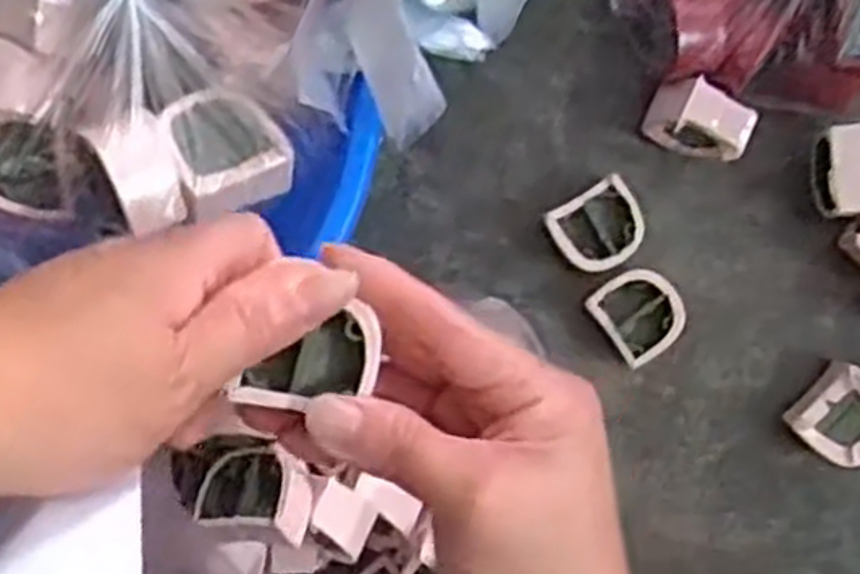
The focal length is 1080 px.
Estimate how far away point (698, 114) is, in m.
0.543
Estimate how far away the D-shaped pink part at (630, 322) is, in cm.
57.3
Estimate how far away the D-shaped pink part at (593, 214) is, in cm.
57.3
